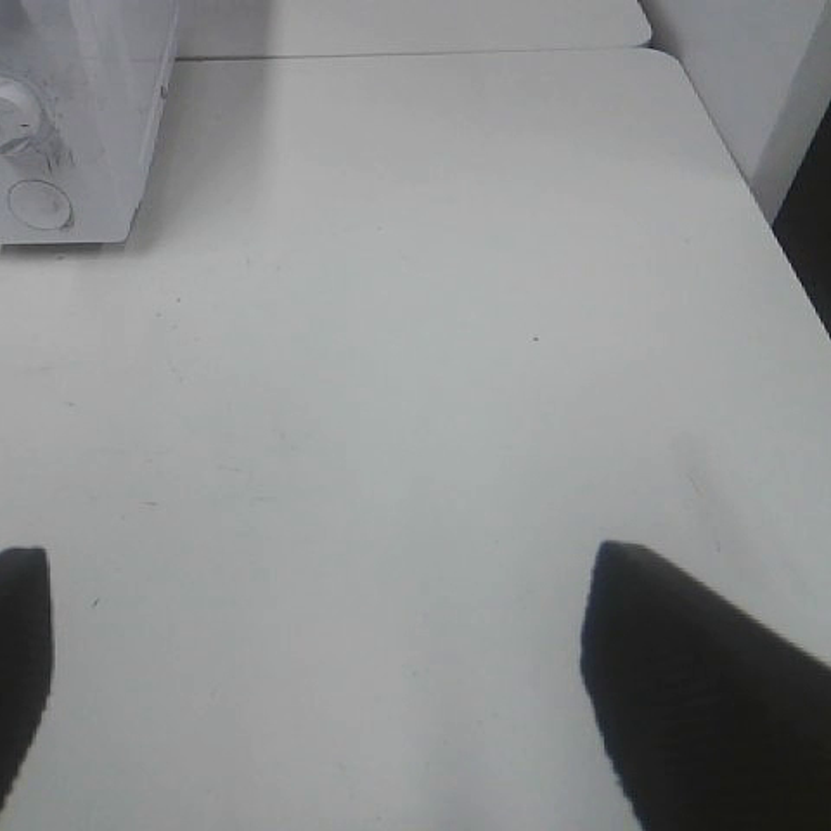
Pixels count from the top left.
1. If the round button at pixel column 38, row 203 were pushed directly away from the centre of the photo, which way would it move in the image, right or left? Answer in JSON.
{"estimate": "left"}
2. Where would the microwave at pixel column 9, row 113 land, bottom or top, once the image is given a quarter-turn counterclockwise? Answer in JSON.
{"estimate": "bottom"}
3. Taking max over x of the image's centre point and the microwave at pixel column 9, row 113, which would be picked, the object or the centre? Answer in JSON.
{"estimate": "the centre"}
